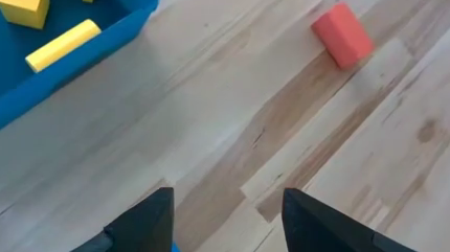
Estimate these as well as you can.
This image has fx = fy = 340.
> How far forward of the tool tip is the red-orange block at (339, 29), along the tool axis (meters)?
about 0.274 m
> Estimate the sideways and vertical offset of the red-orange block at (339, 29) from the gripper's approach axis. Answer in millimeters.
right 130 mm; up 50 mm
